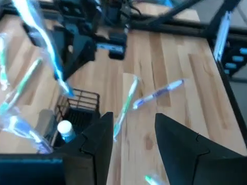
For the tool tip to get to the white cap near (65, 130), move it 10 cm to the left, 10 cm down and 14 cm forward.
